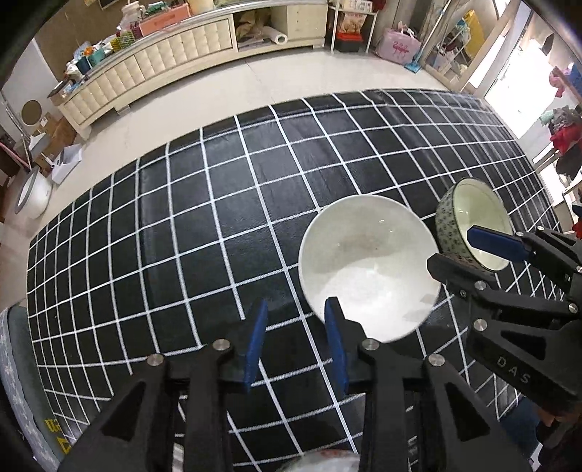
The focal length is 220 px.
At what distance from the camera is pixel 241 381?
6.3cm

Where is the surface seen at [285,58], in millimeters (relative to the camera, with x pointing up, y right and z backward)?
(1171, -55, -1040)

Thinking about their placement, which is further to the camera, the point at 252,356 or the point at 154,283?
the point at 154,283

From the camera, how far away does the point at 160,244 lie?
0.21 meters

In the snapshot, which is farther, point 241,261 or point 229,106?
point 229,106

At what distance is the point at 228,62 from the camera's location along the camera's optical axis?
1.03 metres

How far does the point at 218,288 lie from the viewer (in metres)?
0.20

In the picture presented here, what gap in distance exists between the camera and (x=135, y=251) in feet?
0.69

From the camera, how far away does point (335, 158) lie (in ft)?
0.82

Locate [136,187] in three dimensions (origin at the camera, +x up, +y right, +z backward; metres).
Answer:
(0.076, -0.211, -0.236)

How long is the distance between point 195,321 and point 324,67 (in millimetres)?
1431

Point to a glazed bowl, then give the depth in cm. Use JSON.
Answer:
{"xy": [475, 206], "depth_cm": 20.4}

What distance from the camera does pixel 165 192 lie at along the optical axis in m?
0.23

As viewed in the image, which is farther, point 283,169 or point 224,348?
point 283,169

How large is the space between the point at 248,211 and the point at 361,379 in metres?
0.20

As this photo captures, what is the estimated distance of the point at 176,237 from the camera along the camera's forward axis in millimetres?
217

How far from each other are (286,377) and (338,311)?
0.12 m

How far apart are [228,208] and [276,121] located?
0.466ft
